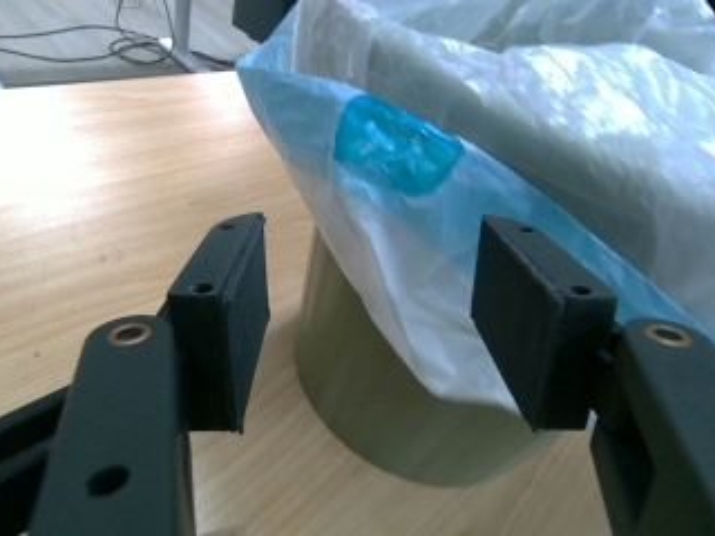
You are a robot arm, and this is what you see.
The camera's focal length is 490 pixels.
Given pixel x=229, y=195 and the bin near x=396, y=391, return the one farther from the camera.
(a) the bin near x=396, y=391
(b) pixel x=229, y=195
(b) pixel x=229, y=195
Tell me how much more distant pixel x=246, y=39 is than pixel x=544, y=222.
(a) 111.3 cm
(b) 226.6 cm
(b) 226.6 cm
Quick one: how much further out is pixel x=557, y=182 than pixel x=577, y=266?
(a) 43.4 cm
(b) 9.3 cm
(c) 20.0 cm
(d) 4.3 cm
(d) 4.3 cm
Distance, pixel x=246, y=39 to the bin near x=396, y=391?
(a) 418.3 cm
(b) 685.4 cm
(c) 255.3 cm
(c) 255.3 cm
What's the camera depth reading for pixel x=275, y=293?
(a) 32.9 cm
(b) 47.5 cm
(a) 32.9 cm
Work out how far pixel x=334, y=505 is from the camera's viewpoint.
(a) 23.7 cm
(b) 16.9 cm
(a) 23.7 cm
